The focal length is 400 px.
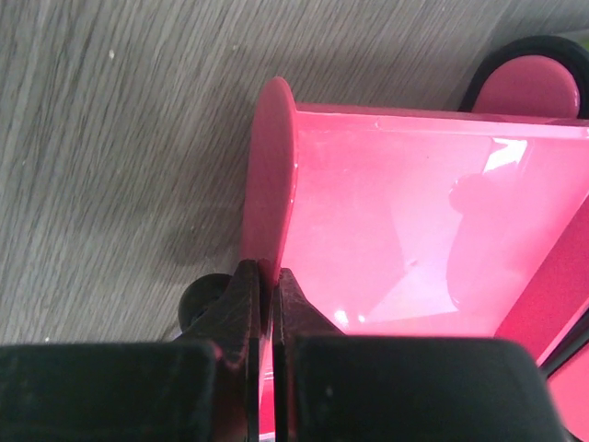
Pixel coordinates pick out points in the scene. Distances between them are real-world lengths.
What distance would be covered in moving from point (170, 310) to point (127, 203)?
72mm

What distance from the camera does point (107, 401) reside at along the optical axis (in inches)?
1.18

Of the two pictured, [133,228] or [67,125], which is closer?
[67,125]

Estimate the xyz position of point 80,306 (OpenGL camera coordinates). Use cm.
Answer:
(-8.6, -3.4, -15.5)

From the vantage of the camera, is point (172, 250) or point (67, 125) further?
point (172, 250)

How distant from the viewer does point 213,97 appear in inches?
5.38

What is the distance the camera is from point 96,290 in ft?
0.510

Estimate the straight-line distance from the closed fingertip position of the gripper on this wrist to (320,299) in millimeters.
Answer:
64

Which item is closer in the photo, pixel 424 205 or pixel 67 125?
pixel 67 125

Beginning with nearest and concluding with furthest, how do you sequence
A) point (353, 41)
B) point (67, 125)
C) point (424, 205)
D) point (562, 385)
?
1. point (67, 125)
2. point (353, 41)
3. point (424, 205)
4. point (562, 385)

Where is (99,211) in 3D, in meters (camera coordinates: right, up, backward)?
(-0.068, 0.003, -0.135)

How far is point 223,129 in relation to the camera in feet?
0.483

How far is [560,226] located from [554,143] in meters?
0.059

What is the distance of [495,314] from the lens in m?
0.256

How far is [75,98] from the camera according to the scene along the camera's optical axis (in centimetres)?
10.9

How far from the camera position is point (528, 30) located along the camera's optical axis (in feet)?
0.785

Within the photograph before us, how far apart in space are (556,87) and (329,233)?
0.134m

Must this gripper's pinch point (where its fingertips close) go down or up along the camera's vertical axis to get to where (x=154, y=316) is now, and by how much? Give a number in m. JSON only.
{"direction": "down", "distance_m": 0.026}

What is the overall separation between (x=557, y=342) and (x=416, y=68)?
180 millimetres

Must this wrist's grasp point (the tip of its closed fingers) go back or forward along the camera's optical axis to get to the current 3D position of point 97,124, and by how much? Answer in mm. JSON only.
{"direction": "back", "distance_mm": 31}

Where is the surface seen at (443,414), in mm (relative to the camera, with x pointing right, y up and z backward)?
(11, -15, -31)

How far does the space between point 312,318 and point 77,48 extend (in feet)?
0.303

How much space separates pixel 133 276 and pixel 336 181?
0.309 feet

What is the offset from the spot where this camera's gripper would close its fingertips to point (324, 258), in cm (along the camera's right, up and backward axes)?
(2.4, 0.2, -4.2)

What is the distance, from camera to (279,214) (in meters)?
0.121

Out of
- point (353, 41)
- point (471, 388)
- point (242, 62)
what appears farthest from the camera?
point (353, 41)

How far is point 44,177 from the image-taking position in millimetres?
117
